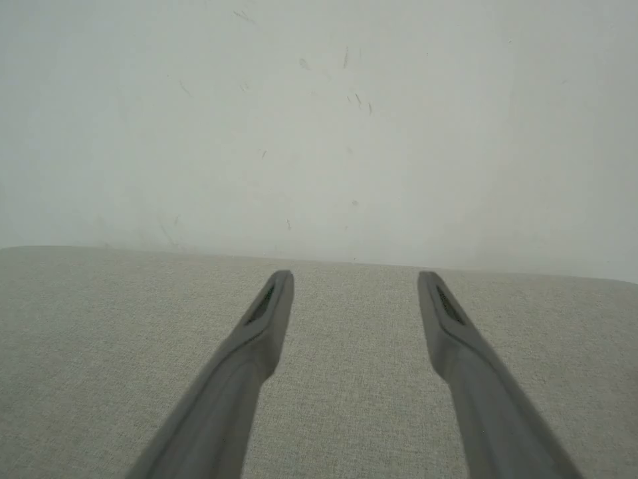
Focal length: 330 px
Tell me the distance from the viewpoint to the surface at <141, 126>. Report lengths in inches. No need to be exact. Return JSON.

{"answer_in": 23}

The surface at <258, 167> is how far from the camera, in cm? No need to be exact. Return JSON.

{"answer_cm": 57}

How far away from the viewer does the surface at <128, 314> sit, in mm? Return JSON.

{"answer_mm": 355}

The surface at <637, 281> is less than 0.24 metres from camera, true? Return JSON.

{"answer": false}

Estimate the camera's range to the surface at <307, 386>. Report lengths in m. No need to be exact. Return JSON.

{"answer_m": 0.25}

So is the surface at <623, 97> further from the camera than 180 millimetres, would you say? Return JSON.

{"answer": true}

